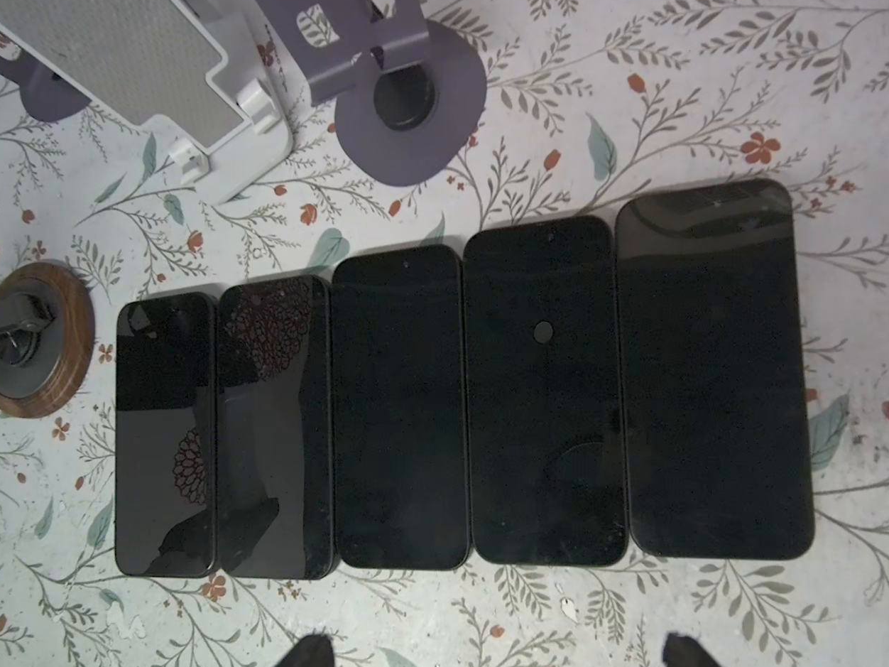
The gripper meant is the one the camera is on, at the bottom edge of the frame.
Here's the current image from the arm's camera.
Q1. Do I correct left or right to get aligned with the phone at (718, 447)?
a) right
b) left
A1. a

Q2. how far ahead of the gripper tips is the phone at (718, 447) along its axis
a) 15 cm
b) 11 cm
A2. b

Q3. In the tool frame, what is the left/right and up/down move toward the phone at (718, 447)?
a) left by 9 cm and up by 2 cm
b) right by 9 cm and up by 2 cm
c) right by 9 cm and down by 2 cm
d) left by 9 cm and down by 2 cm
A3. c

